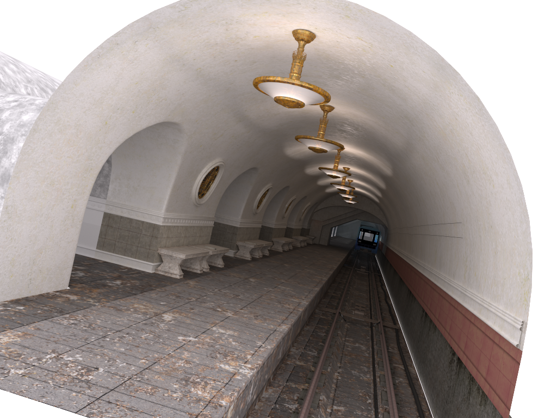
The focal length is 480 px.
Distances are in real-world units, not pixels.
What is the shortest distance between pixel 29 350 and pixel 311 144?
20.9 feet

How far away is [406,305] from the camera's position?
15.1 meters

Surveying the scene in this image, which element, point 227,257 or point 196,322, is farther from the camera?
point 227,257

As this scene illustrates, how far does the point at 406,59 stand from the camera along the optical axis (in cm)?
546

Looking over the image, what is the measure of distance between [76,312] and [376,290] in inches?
675

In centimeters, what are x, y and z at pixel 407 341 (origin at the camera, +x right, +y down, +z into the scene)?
(352, 362, 1318)

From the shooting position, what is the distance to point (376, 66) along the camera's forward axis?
248 inches

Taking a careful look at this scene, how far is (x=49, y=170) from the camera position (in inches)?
236

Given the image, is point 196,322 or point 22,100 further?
point 22,100

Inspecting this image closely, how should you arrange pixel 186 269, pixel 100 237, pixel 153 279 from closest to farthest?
pixel 153 279
pixel 100 237
pixel 186 269

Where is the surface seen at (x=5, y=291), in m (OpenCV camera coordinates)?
(-3.27, 0.98, 5.77)

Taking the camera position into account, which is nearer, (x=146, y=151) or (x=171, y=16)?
(x=171, y=16)

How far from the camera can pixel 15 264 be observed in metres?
5.84

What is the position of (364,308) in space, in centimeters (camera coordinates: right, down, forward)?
(284, 331, 1598)

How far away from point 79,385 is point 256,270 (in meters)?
9.59

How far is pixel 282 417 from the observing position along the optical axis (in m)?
6.65

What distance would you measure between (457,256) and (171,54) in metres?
5.47

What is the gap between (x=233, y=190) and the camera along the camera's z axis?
1555 cm

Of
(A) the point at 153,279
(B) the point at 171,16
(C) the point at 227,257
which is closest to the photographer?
(B) the point at 171,16

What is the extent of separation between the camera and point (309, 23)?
5.76m

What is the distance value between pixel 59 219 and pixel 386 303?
15.6 m

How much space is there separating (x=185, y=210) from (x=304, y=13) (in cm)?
627

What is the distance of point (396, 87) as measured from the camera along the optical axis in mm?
6596
